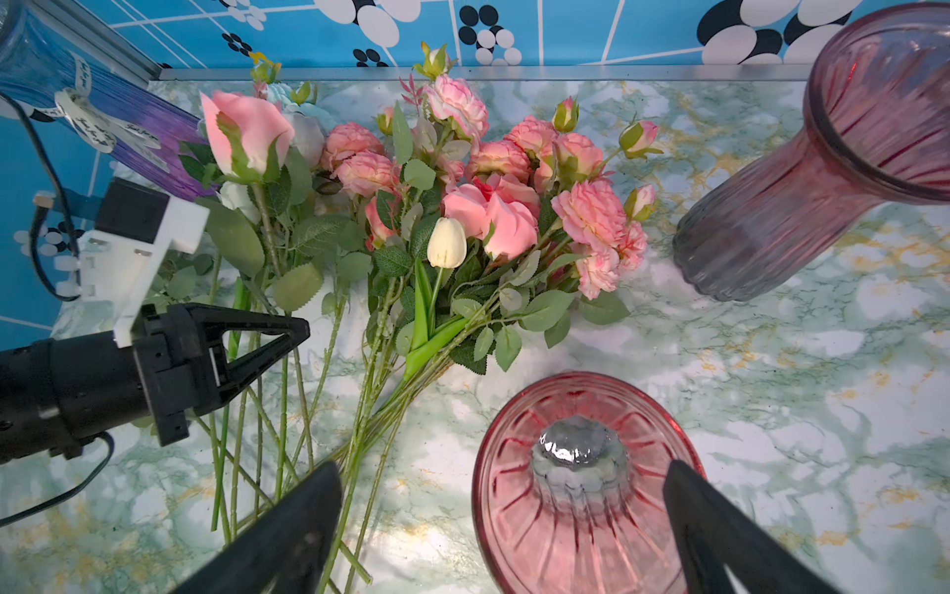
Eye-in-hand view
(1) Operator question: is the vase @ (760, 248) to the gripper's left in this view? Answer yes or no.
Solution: no
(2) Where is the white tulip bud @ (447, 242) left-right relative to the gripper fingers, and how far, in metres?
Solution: I'd say 0.044 metres to the left.
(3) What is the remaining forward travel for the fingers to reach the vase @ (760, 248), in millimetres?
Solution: Looks like 183 millimetres.
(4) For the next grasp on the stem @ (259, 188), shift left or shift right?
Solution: Looks like left.
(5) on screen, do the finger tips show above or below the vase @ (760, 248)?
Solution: In the image, the finger tips are below the vase @ (760, 248).
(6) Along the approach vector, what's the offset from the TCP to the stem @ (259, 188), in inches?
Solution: Looks like 8.7 inches.
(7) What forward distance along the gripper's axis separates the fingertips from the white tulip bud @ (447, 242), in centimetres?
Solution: The white tulip bud @ (447, 242) is 22.4 centimetres ahead.
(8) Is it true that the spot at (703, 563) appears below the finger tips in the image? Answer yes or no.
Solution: Yes.
